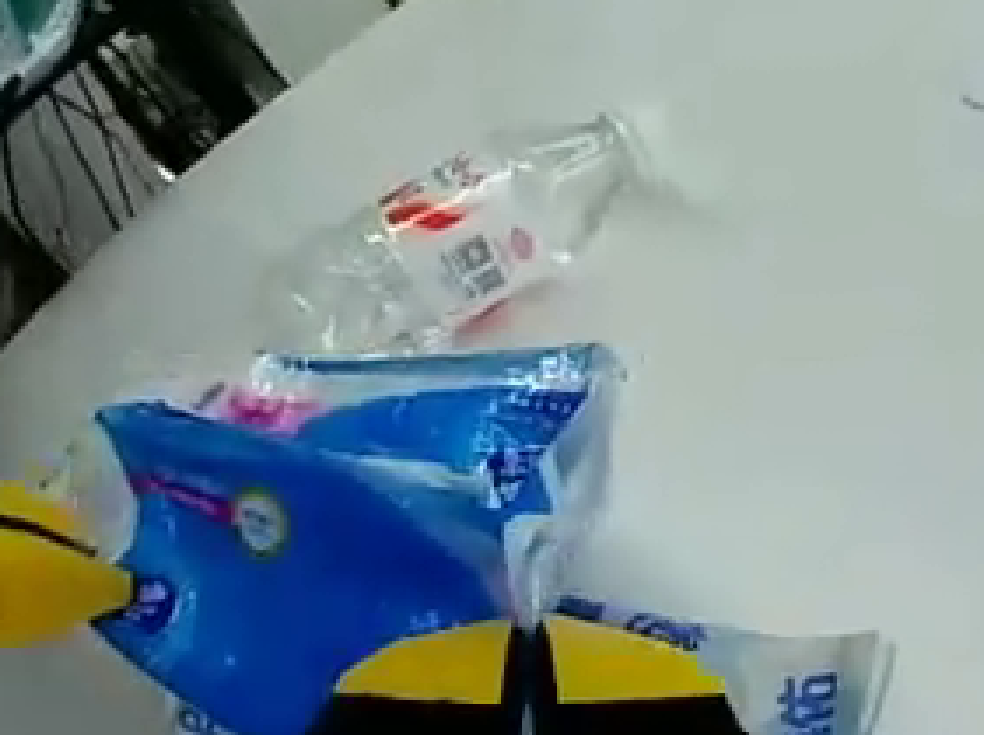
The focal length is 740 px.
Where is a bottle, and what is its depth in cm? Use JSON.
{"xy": [484, 225], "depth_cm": 26.3}
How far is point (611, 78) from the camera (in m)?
0.388
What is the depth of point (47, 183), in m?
1.492
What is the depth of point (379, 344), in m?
0.279
